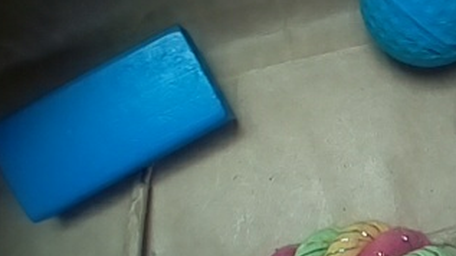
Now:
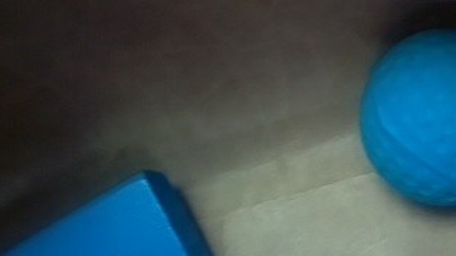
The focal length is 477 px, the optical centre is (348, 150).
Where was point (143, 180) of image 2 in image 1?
[177, 32]
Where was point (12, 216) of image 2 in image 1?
[47, 70]
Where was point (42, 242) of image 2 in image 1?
[88, 82]
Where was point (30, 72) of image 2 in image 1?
out of view
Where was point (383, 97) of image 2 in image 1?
out of view
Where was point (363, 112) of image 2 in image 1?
out of view
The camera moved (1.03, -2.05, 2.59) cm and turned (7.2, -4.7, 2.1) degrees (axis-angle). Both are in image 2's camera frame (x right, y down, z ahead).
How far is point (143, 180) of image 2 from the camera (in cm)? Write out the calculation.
Match in image 1: (177, 32)
Lens distortion: small
With the camera's turn undone = (177, 32) rotated by (-7.2, 4.7, -2.1) degrees = (220, 101)
Disparity in y = 101 - 180 = -79 px
Pixels from centre = 101 - 150 = -49 px
Depth = (focal length * move down - pixels from centre * move ahead) / disparity = (477 * (-2.05) - (-49) * 2.59) / (-79) = (-977.85 - (-126.91)) / (-79) = -850.94 / (-79) = 10.8 cm
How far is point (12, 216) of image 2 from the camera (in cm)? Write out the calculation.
Match in image 1: (47, 70)
Lens distortion: too large to triangulate
Depth by eye: about 12.2 cm
